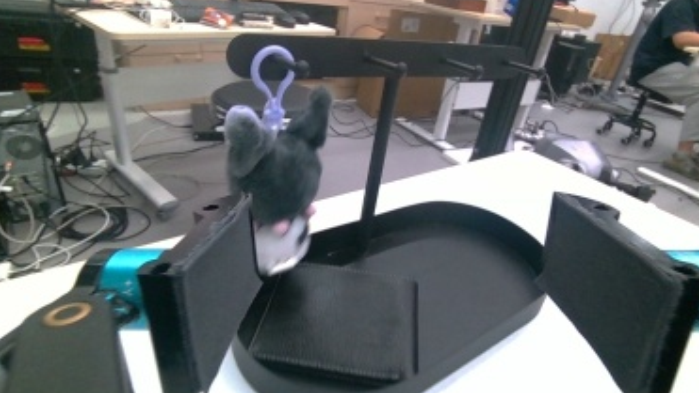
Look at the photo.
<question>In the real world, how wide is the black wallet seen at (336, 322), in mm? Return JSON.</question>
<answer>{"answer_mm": 113}</answer>
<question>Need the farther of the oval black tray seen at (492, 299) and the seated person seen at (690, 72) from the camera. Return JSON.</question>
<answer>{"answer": "seated person"}</answer>
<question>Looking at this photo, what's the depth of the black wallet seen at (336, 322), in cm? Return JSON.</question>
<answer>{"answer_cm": 30.4}</answer>
